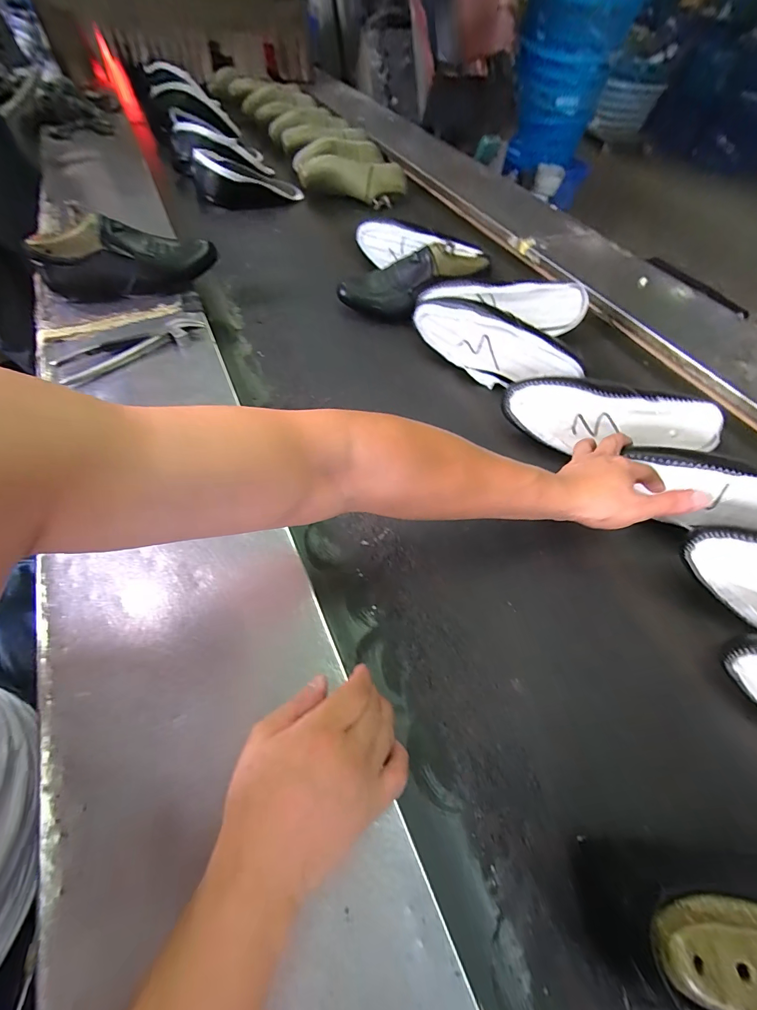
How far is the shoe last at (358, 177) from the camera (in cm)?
96.0
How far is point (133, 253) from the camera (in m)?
0.56
